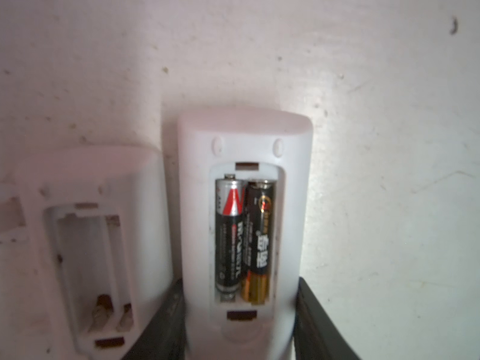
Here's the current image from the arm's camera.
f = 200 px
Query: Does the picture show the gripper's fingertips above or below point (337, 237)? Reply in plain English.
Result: The gripper's fingertips appear below point (337, 237) in the picture.
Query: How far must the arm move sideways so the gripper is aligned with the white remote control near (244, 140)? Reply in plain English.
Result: Just about 0.3 cm right.
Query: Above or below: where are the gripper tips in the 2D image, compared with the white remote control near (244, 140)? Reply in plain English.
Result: In the 2D image, the gripper tips are below the white remote control near (244, 140).
